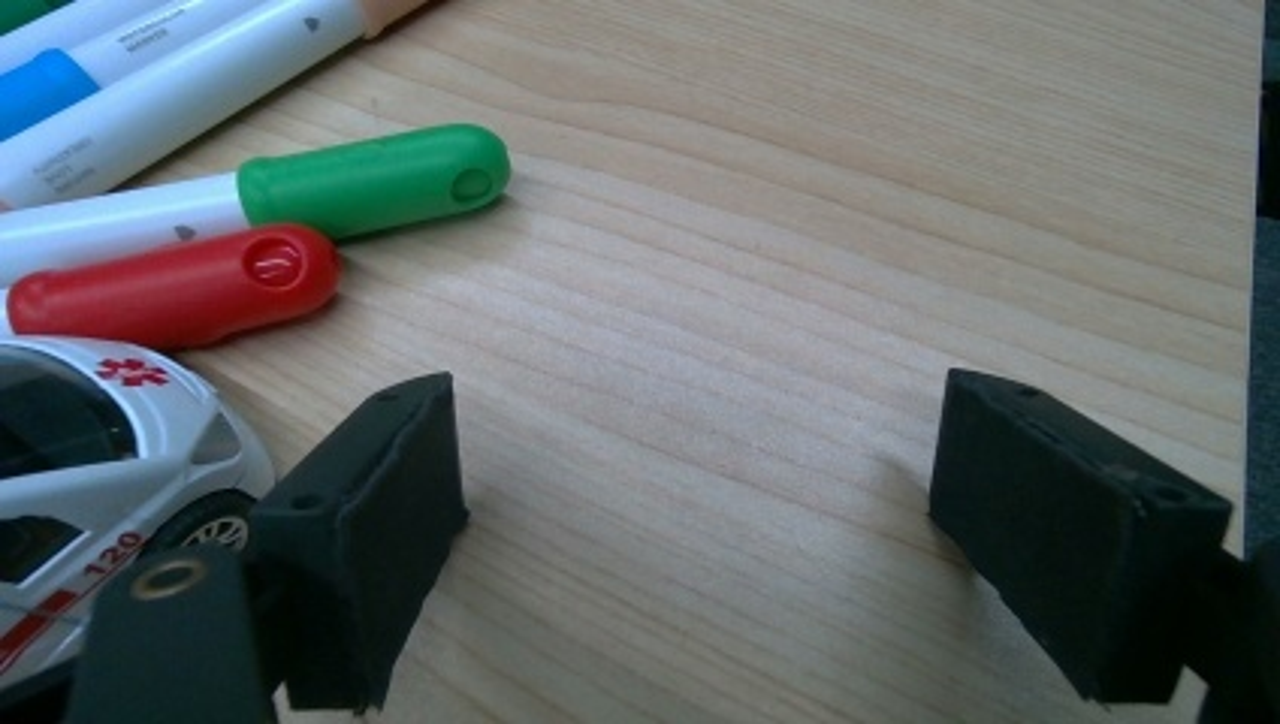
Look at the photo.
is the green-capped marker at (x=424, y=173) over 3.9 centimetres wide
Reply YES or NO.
NO
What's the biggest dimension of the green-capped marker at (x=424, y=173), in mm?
47 millimetres.
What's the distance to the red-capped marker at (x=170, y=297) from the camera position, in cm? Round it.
That's 11 centimetres.
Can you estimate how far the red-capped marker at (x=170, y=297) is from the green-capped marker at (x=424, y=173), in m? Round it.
Looks like 0.05 metres.
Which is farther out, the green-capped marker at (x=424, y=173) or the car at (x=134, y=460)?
I think the green-capped marker.
